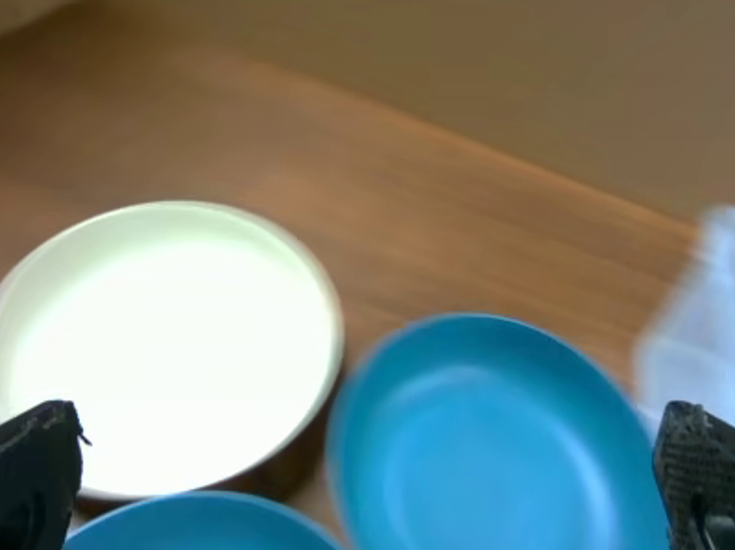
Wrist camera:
Question: fingers -> the light blue bowl @ (488,442): lateral, vertical, depth in centimeters? Roughly is fine. Format: JSON Use signs: + is left and down and forward.
Answer: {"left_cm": -7, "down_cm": 23, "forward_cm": 21}

